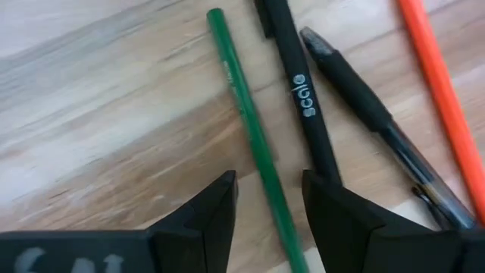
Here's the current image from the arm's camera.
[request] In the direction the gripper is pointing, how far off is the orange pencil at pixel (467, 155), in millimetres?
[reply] 9 millimetres
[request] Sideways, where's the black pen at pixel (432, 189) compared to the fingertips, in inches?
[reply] right: 3.0 inches
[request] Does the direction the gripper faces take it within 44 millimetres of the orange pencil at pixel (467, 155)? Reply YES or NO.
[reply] NO
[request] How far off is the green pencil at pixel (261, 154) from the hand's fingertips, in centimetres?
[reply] 1.2 centimetres
